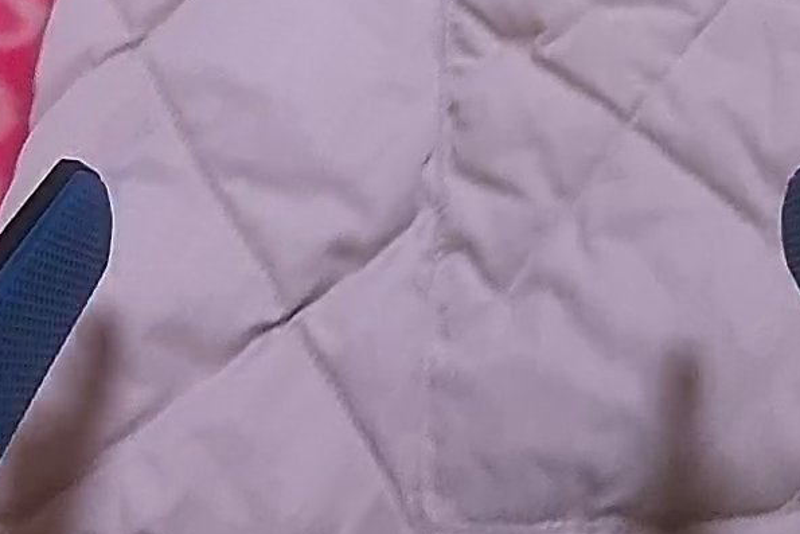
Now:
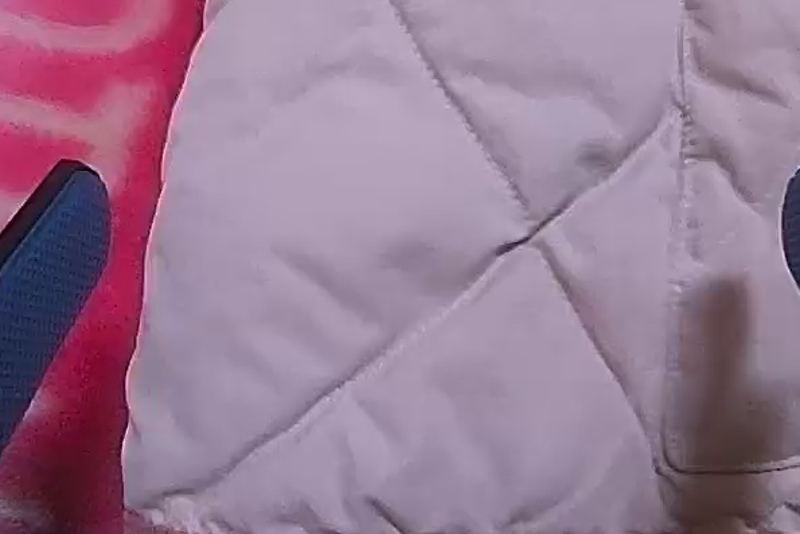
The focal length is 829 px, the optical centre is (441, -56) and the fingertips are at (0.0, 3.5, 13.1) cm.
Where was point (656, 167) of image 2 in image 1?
[407, 258]
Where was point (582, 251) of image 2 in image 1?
[335, 332]
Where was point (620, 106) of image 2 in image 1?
[369, 205]
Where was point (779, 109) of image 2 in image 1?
[524, 206]
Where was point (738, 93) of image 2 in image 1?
[489, 190]
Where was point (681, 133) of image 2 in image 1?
[434, 227]
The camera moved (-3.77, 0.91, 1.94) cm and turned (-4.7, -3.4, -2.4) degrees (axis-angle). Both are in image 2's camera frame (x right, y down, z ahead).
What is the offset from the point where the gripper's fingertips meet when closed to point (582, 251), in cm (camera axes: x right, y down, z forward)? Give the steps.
Match in image 1: (335, 332)
Lens distortion: too large to triangulate
Depth by eye ≈ 12.8 cm
Right of the camera ≈ 2.3 cm
Down from the camera ≈ 5.1 cm
Offset = (right, down, depth) - fingertips = (2.3, 5.1, 12.8) - (0.0, 3.5, 13.1) = (2.3, 1.6, -0.3) cm
Between the fingers? maybe
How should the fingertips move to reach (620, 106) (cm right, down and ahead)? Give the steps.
Match in image 1: (369, 205)
Lens distortion: small
Corrected for the turn = (369, 205) rotated by (4.7, 3.4, 2.4) degrees = (410, 129)
Shift in x = 410 - 620 = -210 px
Pixels from centre = 410 - 441 = -31 px
Depth = (focal length × move right - pixels from centre × move ahead) / shift = (829 × (-3.77) - (-31) × 1.94) / (-210) = (-3125.33 - (-60.14)) / (-210) = -3065.19 / (-210) = 14.6 cm
Right of the camera ≈ 3.2 cm
Down from the camera ≈ 3.0 cm
Offset = (right, down, depth) - fingertips = (3.2, 3.0, 14.6) - (0.0, 3.5, 13.1) = (3.2, -0.5, 1.5) cm
Between the fingers? no
